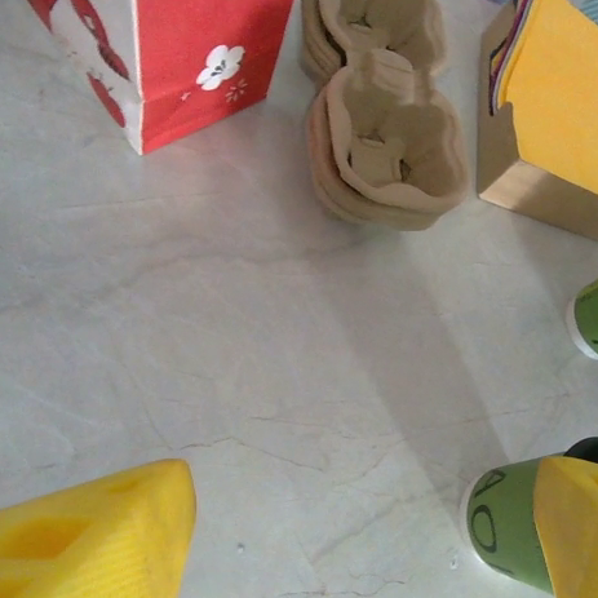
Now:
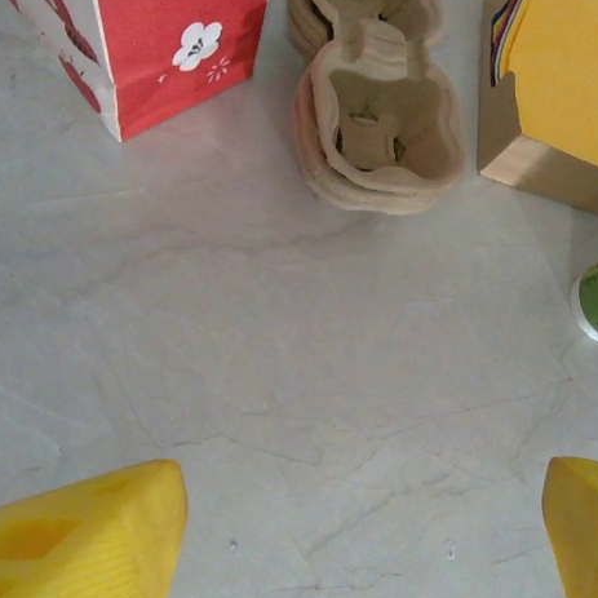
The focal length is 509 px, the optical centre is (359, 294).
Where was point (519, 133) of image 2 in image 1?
[518, 158]
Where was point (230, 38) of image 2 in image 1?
[250, 61]
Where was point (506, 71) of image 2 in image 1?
[504, 102]
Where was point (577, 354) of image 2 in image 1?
[573, 370]
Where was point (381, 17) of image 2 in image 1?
[389, 48]
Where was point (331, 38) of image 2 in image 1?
[344, 64]
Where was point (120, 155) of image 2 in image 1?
[141, 167]
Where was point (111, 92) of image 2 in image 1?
[138, 107]
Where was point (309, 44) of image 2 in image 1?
[322, 70]
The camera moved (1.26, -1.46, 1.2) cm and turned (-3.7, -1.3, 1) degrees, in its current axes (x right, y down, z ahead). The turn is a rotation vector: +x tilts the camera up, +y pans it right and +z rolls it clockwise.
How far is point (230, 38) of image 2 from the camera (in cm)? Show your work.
Match in image 1: (250, 61)
Lens distortion: small
Without the rotation = (250, 61) rotated by (3.7, 1.3, -1) degrees = (254, 23)
Disparity in x = 254 - 230 = 24 px
Pixels from centre = 254 - 359 = -105 px
Depth = (focal length × move right - pixels from centre × move ahead) / disparity = (509 × 1.26 - (-105) × 1.2) / 24 = (641.34 - (-126)) / 24 = 767.34 / 24 = 32.0 cm
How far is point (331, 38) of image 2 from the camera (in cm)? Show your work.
Match in image 1: (344, 64)
Lens distortion: small
Without the rotation = (344, 64) rotated by (3.7, 1.3, -1) degrees = (351, 24)
Disparity in x = 351 - 331 = 20 px
Pixels from centre = 351 - 359 = -8 px
Depth = (focal length × move right - pixels from centre × move ahead) / disparity = (509 × 1.26 - (-8) × 1.2) / 20 = (641.34 - (-9.6)) / 20 = 650.94 / 20 = 32.5 cm
